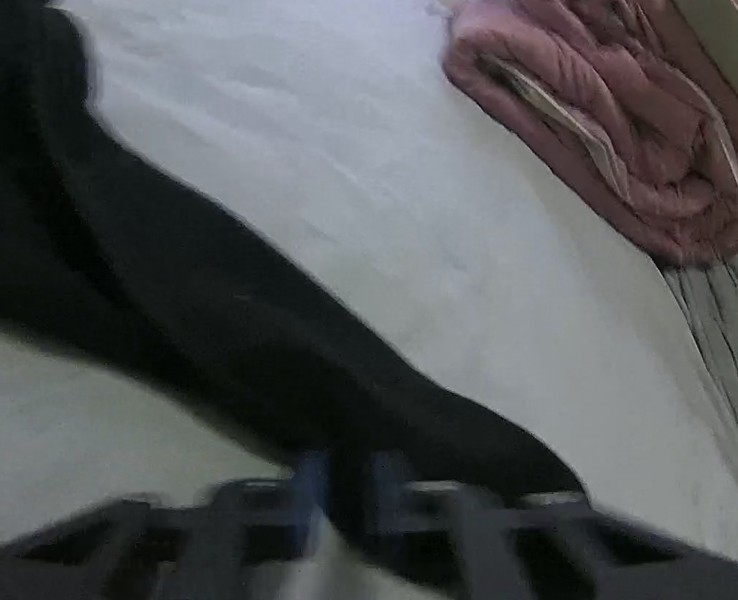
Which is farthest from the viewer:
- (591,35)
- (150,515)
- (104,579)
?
(591,35)

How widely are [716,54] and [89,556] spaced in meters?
0.847

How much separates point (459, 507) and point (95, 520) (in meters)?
0.063

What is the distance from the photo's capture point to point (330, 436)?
0.142 m

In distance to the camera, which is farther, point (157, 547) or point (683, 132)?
point (683, 132)

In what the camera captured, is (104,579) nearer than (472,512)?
Yes

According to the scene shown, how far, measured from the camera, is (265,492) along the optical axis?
0.324 feet

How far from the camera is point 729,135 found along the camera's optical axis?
64.3cm

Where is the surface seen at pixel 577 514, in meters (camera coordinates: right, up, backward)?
(0.037, -0.037, -0.086)

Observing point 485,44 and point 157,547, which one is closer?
point 157,547

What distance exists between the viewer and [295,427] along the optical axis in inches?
5.52

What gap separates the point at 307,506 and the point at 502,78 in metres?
0.643

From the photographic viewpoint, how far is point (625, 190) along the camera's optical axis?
682 millimetres

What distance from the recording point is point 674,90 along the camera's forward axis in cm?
62.4

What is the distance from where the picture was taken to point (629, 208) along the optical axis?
0.686 metres

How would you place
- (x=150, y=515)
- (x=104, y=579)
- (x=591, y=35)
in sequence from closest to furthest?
(x=104, y=579), (x=150, y=515), (x=591, y=35)

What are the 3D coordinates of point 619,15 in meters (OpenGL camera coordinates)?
(0.335, 0.383, -0.608)

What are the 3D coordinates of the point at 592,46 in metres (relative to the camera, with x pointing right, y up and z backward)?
(0.289, 0.329, -0.613)

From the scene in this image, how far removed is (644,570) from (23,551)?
0.302ft

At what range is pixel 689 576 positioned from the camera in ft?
0.199

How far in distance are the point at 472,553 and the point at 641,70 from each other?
0.734 meters

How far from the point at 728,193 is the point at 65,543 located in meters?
0.883

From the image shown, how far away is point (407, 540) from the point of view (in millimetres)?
92
